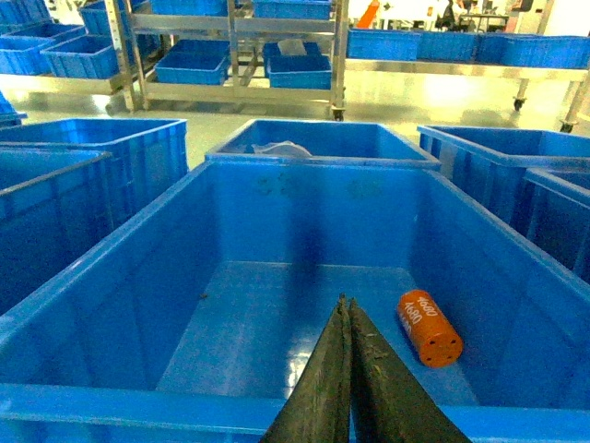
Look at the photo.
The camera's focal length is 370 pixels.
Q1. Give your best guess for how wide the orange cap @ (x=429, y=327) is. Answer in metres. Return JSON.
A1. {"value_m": 0.04}

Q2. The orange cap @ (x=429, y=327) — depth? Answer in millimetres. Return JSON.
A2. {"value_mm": 370}

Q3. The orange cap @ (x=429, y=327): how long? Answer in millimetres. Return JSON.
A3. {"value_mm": 86}

